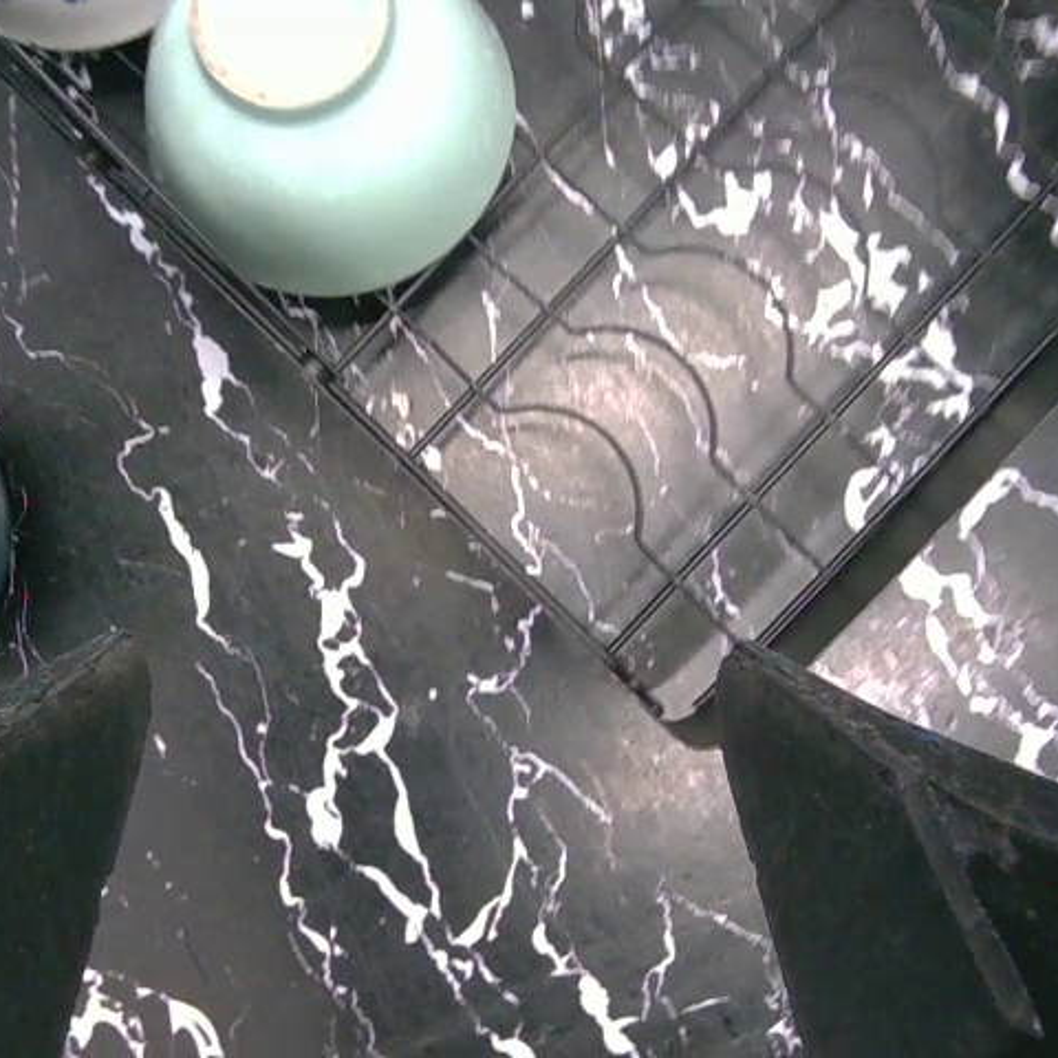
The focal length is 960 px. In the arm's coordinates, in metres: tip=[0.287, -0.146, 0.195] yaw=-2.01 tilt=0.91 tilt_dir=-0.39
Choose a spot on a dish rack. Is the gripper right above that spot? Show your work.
Dish rack: pixel (836, 186)
Where the gripper would land: (472, 604)
Offset right in the picture ≈ 0.126 m
Offset up in the picture ≈ 0.144 m
Picture right, in the arm's axes = (cos(yaw), sin(yaw)) = (cos(-2.01), sin(-2.01)) = (-0.425, -0.905)
Picture up, in the arm's axes = (-sin(yaw), cos(yaw)) = (0.905, -0.425)
Move = offset right * picture right + offset up * picture up = 0.126 * (-0.425, -0.905) + 0.144 * (0.905, -0.425) = (0.077, -0.175) m
Target = tip + move = (0.287, -0.146) + (0.077, -0.175) = (0.364, -0.321) m
Length of the move = sqrt(0.077^2 + (-0.175)^2) = 0.191 m
Lined up (within 0.02 m)? 0.191 >= 0.02, so no
